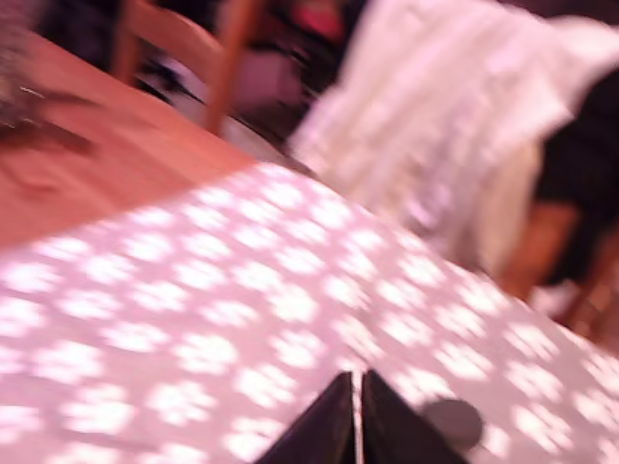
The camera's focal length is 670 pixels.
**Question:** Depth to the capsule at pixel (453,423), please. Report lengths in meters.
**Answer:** 0.319 meters from the camera.

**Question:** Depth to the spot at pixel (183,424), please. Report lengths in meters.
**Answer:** 0.351 meters from the camera.

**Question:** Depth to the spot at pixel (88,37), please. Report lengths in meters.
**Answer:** 2.446 meters from the camera.

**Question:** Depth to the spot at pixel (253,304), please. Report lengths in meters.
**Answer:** 0.448 meters from the camera.

